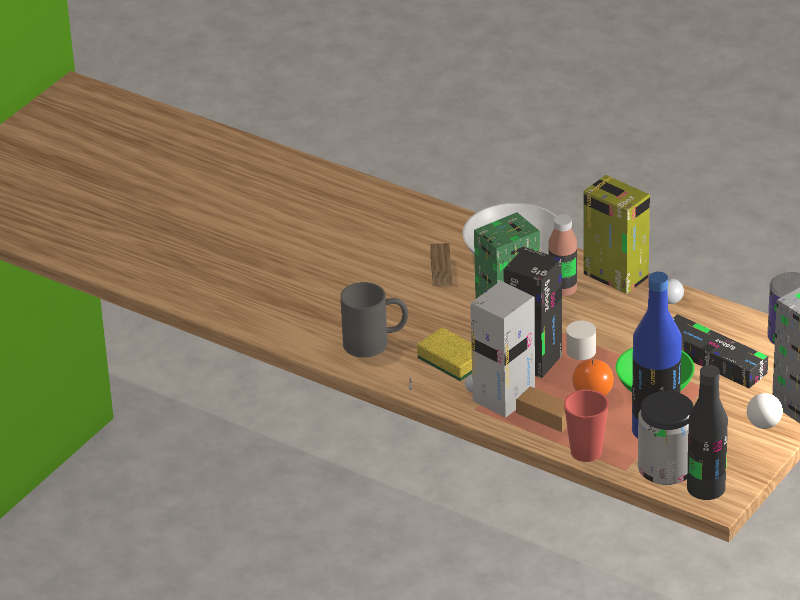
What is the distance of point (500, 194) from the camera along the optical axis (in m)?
7.142

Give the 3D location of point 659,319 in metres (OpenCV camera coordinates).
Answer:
(0.402, 0.030, 4.977)

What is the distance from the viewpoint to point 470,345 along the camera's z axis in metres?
5.273

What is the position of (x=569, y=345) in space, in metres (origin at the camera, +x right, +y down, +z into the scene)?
(0.278, 0.075, 5.275)

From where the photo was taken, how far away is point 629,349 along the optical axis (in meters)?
5.230

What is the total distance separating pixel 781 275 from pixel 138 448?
1.702 metres

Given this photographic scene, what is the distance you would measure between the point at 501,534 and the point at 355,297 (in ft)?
3.455

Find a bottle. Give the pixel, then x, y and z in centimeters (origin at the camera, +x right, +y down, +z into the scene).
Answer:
[655, 349], at (39.6, 7.7, 498.9)

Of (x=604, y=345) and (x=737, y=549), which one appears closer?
(x=604, y=345)

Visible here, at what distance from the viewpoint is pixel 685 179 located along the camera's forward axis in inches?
282.09

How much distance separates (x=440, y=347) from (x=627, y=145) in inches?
82.75

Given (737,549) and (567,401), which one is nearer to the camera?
(567,401)

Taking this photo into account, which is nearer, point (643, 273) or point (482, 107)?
point (643, 273)

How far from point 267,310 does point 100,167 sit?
54.1cm

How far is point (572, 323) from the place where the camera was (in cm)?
528.7

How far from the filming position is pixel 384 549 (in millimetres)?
6201

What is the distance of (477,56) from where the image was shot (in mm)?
7600

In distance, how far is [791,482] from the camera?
6.321 meters
